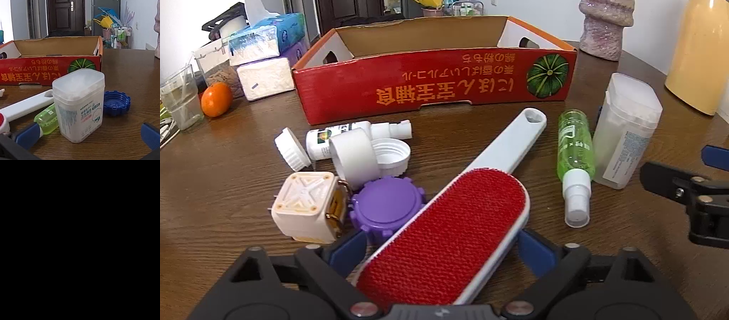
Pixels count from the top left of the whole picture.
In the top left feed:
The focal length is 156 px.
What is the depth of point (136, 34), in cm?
177.2
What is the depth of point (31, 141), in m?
0.110
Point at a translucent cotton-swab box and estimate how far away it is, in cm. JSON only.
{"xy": [79, 103], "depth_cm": 16.8}
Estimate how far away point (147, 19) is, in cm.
137.9
